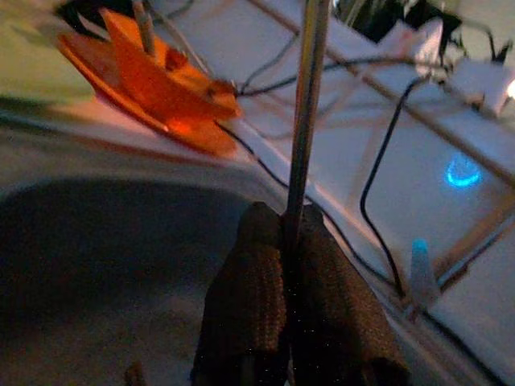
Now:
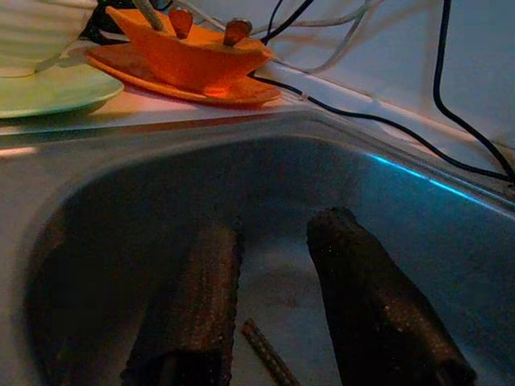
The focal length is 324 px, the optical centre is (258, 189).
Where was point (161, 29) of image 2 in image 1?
[151, 53]
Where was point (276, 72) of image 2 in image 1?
[237, 126]
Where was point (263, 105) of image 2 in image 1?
[217, 154]
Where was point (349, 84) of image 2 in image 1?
hidden
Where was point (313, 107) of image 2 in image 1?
[259, 170]
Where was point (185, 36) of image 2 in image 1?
[171, 69]
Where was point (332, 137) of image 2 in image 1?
[268, 204]
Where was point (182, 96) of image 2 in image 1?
[145, 119]
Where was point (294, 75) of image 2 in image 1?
[252, 135]
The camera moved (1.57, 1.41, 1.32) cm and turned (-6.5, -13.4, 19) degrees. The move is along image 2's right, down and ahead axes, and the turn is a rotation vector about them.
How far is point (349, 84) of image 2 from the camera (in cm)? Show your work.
Same point in image 1: hidden, so can't triangulate
Estimated depth ≈ 45.8 cm
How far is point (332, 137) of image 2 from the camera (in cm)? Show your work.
Same point in image 1: (268, 204)
Lens distortion: small
With the camera's turn undone = (268, 204) rotated by (6.5, 13.4, -19) degrees = (343, 151)
Parallax in y = 151 - 137 = 14 px
Pixels from centre = 151 - 189 = -38 px
Depth = (focal length * move down - pixels from centre * move ahead) / parallax = (324 * 1.41 - (-38) * 1.32) / 14 = (456.84 - (-50.16)) / 14 = 507 / 14 = 36.2 cm
